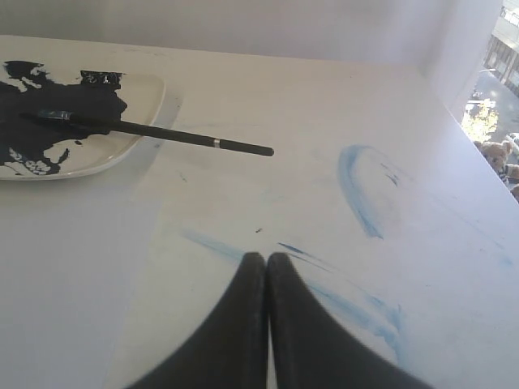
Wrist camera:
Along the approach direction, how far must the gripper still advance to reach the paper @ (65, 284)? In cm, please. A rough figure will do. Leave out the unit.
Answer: 15
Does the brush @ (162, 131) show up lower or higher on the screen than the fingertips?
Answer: higher
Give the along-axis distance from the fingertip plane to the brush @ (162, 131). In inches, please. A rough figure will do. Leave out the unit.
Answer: 12
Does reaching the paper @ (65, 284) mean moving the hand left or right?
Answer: left
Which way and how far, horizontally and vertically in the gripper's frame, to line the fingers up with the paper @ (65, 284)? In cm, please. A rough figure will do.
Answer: left: 14, down: 10
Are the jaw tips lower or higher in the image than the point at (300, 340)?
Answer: higher
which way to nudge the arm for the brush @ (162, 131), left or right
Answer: left
